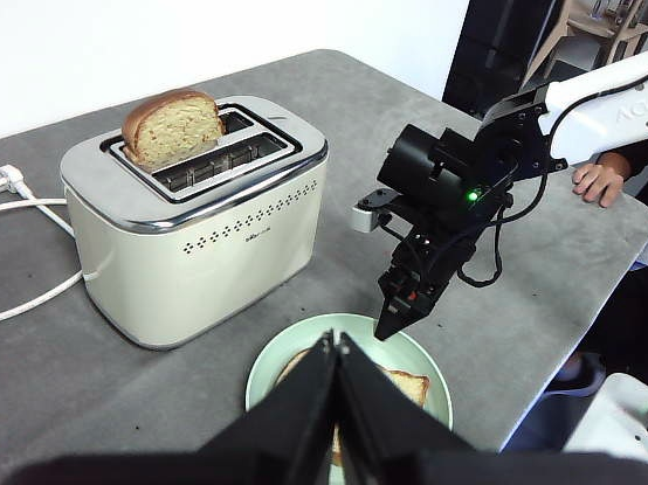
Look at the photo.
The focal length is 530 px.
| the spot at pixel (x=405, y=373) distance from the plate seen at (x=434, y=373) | 1.2 inches |
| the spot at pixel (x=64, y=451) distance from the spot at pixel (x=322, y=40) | 39.6 inches |
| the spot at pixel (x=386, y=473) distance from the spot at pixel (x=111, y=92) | 36.8 inches |
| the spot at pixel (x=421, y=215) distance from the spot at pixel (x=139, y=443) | 12.8 inches |
